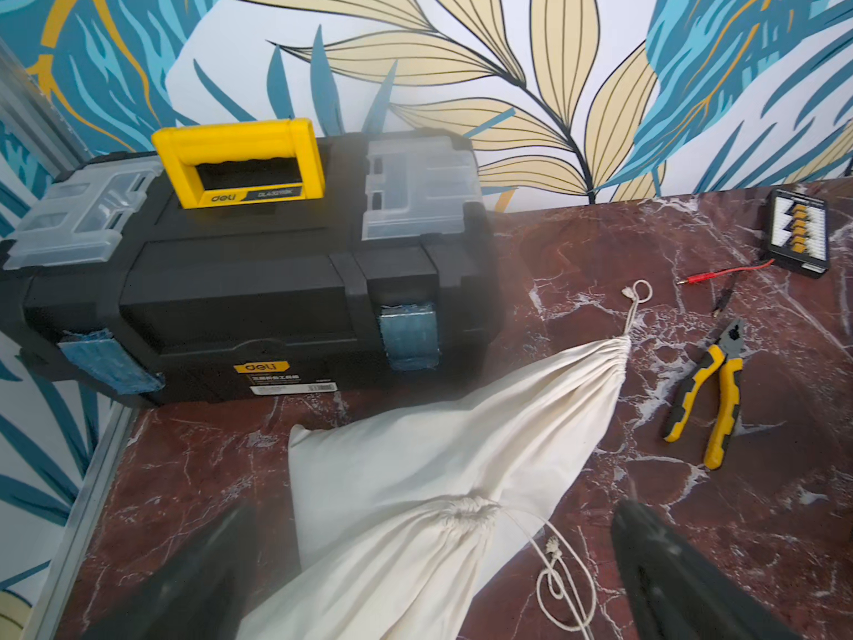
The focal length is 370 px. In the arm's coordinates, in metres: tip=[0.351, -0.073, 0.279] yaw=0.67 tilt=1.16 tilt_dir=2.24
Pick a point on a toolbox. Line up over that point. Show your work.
Toolbox: at (332, 288)
Where the gripper would land: (433, 581)
Error right in the picture: about -0.074 m
Error up in the picture: about 0.163 m
Picture right, in the arm's axes = (cos(yaw), sin(yaw)) = (cos(0.67), sin(0.67)) = (0.784, 0.621)
Picture up, in the arm's axes = (-sin(yaw), cos(yaw)) = (-0.621, 0.784)
Move = error right * picture right + error up * picture up = -0.074 * (0.784, 0.621) + 0.163 * (-0.621, 0.784) = (-0.159, 0.082) m
Goal = tip + move = (0.351, -0.073) + (-0.159, 0.082) = (0.192, 0.009) m
Distance to move = sqrt((-0.159)^2 + 0.082^2) = 0.179 m
Lined up before moving (within 0.02 m)? 0.179 >= 0.02, so no
